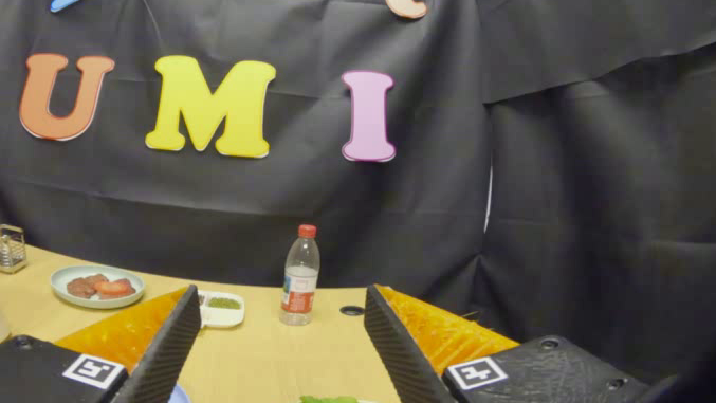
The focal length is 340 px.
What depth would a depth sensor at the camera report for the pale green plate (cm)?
about 53.5 cm

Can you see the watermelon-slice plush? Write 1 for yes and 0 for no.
0

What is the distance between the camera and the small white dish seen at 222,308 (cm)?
about 62.2 cm

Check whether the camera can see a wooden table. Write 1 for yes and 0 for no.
1

